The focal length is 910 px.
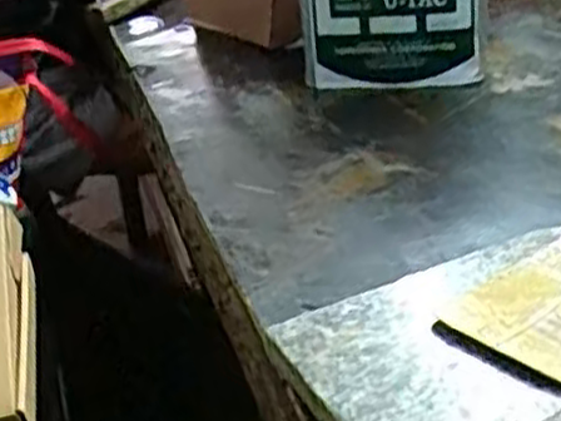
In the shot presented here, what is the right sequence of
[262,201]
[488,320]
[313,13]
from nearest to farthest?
[488,320] < [262,201] < [313,13]

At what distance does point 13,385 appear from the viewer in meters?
0.91

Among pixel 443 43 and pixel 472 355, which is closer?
pixel 472 355

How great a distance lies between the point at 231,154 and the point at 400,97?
16.3 cm

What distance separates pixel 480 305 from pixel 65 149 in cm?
87.0

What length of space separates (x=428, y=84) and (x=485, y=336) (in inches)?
14.50

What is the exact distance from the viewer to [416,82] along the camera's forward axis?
774 mm

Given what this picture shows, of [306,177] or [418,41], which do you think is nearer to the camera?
[306,177]

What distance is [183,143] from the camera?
710 mm

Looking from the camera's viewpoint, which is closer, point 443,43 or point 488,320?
point 488,320

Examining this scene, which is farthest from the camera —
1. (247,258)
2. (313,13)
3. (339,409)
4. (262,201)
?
(313,13)

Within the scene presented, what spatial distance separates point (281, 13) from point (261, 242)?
388mm

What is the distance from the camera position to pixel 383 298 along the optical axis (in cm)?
48.6

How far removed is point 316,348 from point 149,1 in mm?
673

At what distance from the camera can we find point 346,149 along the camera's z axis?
693mm

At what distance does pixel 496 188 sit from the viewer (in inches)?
24.55

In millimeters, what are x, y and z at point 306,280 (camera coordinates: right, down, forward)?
(16, 42, 544)

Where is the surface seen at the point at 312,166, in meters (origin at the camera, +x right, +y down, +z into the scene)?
(0.024, -0.033, 0.681)

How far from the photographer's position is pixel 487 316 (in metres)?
0.46

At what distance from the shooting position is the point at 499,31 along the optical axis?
2.903ft

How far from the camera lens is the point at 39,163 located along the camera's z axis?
4.072 feet

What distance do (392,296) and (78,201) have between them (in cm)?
172.0

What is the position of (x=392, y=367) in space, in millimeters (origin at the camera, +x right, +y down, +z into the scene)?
(54, 75, 435)
